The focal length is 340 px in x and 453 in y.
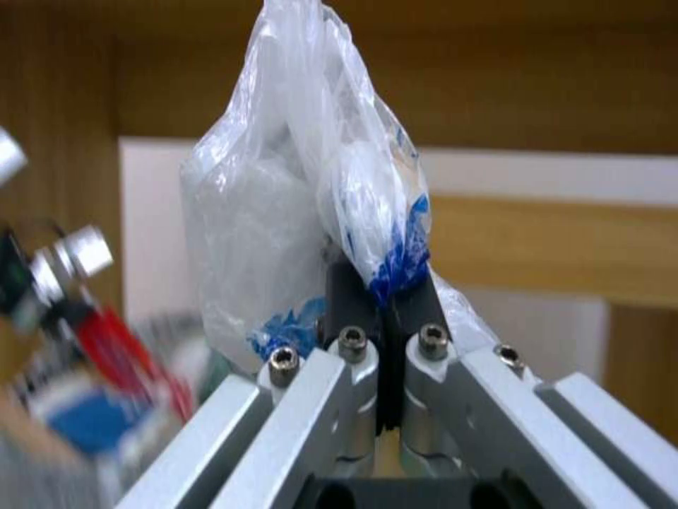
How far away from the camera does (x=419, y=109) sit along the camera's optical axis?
2.517 ft

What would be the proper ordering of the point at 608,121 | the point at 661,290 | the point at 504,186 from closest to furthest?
the point at 661,290
the point at 608,121
the point at 504,186

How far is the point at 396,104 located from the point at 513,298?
0.62m

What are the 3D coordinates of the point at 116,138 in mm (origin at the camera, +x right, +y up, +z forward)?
(-597, 232, 902)

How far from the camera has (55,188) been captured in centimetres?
75.4

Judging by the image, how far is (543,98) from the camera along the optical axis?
0.72m

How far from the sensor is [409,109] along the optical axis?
0.77 meters

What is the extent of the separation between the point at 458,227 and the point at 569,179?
2.423 feet

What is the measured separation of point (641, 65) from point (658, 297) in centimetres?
46.4

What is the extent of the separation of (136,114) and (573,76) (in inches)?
40.58

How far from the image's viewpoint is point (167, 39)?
0.85 m

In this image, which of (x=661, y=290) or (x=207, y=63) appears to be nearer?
(x=661, y=290)

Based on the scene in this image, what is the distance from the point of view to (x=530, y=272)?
44.4cm

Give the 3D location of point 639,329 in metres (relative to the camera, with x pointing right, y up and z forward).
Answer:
(0.601, -0.111, 0.684)

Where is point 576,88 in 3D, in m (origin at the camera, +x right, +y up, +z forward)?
(0.489, 0.260, 0.705)

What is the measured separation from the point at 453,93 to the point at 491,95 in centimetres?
7.8

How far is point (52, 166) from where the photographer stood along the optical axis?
2.448 ft

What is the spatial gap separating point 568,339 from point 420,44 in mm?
828

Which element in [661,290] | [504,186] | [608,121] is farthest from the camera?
[504,186]

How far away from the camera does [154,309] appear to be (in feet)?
4.11

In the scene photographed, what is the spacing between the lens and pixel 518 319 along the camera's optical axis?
1.08 metres

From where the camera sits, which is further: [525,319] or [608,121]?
[525,319]
